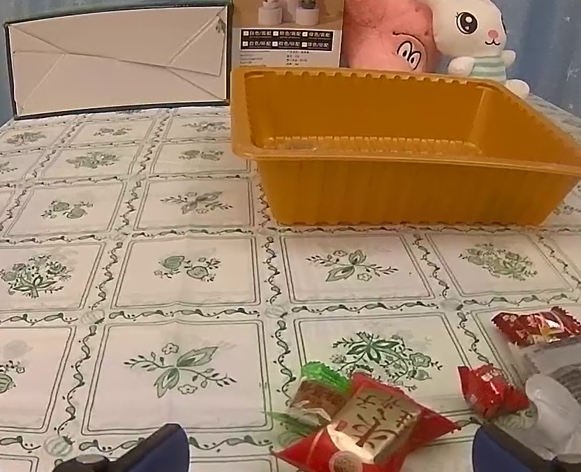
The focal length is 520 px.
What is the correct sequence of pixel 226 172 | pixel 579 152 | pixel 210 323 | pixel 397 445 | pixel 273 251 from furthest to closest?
pixel 226 172, pixel 579 152, pixel 273 251, pixel 210 323, pixel 397 445

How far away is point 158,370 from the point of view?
0.235m

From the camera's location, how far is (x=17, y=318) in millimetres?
263

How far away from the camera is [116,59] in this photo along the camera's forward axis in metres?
0.563

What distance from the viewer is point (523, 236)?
359 mm

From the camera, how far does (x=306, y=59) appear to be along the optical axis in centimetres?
61.1

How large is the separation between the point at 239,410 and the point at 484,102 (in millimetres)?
410

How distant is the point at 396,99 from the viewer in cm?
48.8

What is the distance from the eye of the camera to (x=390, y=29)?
0.617m

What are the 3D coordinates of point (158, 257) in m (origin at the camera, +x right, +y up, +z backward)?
(-0.082, -0.012, -0.319)

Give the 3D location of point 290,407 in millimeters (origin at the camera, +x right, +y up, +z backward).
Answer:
(0, -68, -202)

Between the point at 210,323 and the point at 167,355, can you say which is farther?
the point at 210,323

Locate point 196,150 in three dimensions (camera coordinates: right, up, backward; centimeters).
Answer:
(-8.5, 7.9, -46.7)

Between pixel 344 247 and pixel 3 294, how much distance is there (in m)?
0.218

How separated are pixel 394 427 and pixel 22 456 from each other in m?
0.154

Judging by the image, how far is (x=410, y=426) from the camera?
17.7 centimetres

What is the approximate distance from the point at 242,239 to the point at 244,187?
7.8 centimetres

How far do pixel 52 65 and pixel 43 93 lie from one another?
1.40 inches

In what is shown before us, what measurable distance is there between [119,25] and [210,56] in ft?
0.377

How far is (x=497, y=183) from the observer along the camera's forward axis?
339mm

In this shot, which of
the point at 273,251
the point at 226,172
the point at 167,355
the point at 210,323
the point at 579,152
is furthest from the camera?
the point at 226,172

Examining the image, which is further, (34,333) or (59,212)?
(59,212)

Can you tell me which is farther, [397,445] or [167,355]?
[167,355]
